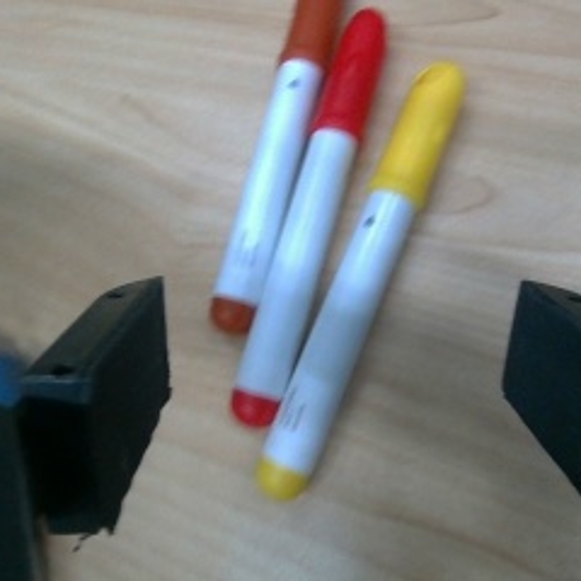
Moving from the red marker located at (286, 298) to the yellow marker located at (407, 163), does the horizontal pixel coordinate increase? yes
Which border of the frame, right or left, lies furthest from the yellow marker located at (407, 163)? left
